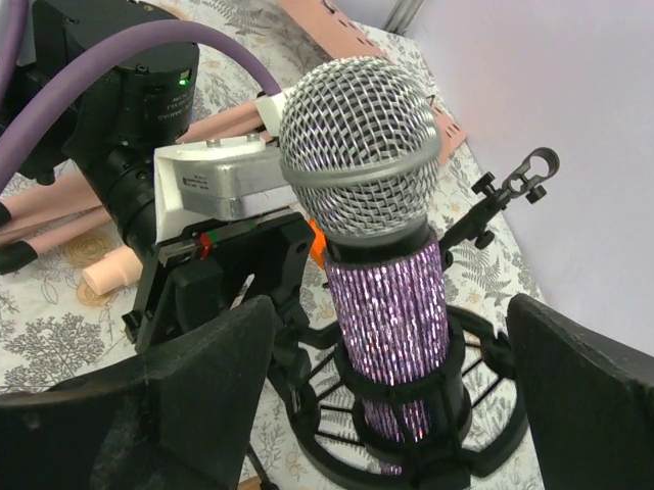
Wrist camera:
How far are the tips of the gripper jaws from the purple glitter microphone seen at (360, 133)? Give it in centimeters. Just the number.
5.8
